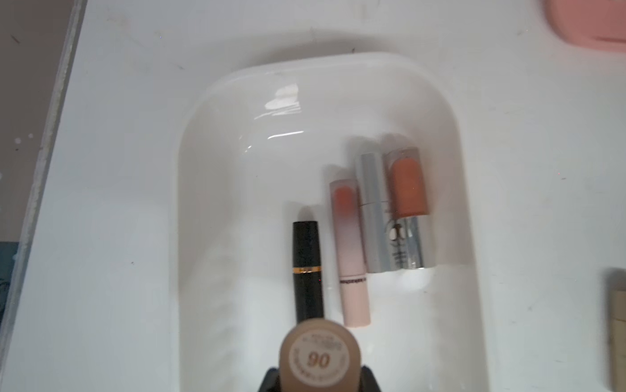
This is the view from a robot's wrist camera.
Prompt: Estimate depth: the white storage box located at [313, 64]. Measure in m. Just the number.
Response: 0.171

Prompt: Which has the lower depth value, the tan lipstick located at [319, 361] or pixel [575, 32]?
Response: tan lipstick located at [319, 361]

Prompt: Is pixel [401, 213] set back farther from the camera than pixel [1, 371]? Reply YES or NO.
Response: NO

Prompt: Report the depth value at pixel [340, 123]. Measure in m. Just the number.
Response: 0.221

